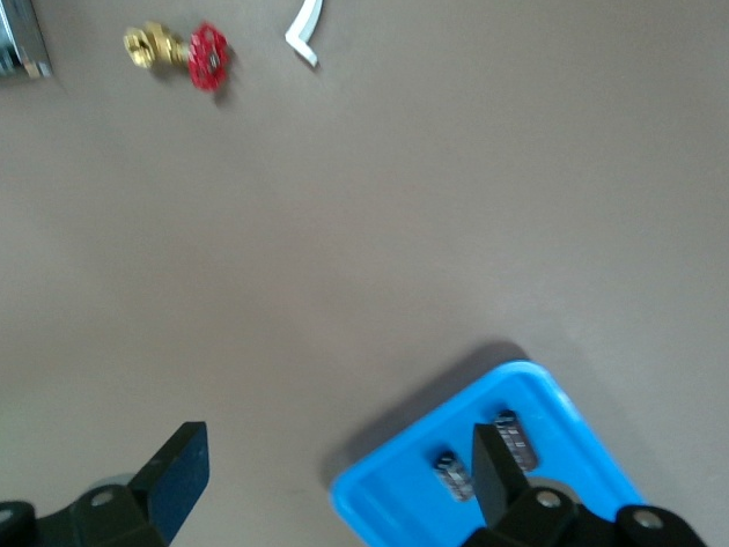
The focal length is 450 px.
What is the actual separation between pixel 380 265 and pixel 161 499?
1.120 feet

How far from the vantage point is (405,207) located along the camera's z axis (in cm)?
43.3

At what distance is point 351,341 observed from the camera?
46.2 centimetres

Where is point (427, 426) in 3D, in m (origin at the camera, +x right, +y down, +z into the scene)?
(0.063, 0.153, 0.447)

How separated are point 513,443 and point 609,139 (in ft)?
1.024

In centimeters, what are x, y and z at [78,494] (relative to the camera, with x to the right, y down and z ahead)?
(-32.5, 25.1, 50.4)

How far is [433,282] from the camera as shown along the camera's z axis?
449 millimetres

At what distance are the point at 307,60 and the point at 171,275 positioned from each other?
0.243 meters

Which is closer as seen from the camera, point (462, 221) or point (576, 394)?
point (462, 221)

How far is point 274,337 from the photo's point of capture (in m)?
0.461

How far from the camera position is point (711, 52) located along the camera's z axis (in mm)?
404

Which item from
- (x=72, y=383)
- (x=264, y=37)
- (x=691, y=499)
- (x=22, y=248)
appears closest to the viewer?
(x=264, y=37)

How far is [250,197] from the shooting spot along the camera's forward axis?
0.430m

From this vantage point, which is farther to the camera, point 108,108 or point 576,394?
point 576,394

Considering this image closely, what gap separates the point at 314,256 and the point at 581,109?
0.287 meters

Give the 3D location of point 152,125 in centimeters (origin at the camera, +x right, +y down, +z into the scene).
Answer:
(-19.7, -13.7, 41.6)

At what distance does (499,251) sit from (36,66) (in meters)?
0.454

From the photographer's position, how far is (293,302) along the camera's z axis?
453mm

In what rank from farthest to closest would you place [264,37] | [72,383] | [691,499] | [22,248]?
[691,499]
[72,383]
[22,248]
[264,37]

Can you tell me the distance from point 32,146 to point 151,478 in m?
0.434

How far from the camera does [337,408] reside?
0.479 meters

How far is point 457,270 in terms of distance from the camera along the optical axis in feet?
1.465

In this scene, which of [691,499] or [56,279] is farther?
[691,499]
